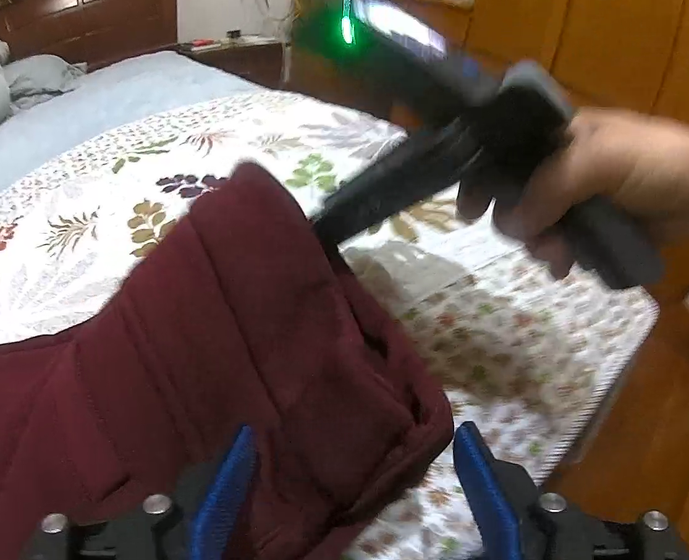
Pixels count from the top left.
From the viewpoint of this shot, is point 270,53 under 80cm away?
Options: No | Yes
No
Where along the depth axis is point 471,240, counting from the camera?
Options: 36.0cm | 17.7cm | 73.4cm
36.0cm
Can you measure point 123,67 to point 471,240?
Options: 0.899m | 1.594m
1.594m
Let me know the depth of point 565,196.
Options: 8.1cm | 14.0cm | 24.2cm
14.0cm
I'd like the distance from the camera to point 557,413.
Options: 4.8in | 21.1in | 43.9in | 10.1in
10.1in
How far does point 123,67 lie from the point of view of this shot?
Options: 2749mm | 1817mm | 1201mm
1201mm
